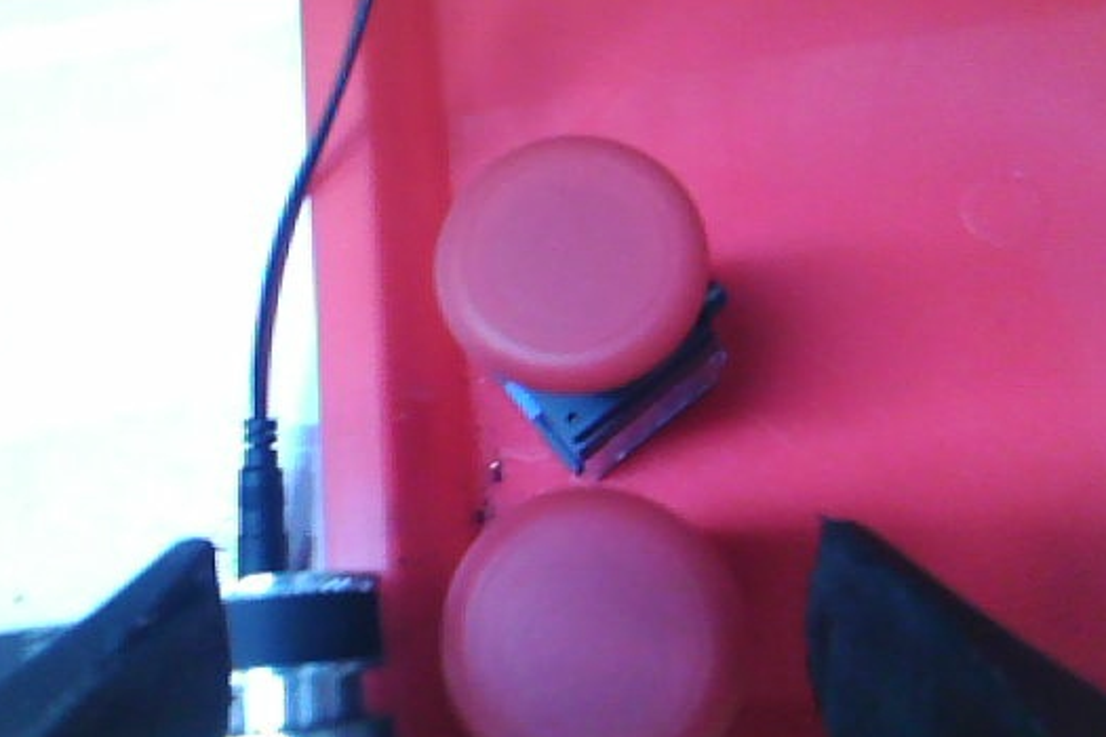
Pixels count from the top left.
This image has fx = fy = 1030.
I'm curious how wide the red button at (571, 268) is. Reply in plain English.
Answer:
Approximately 1.5 inches.
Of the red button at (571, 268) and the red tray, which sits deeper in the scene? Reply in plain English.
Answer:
The red tray is deeper.
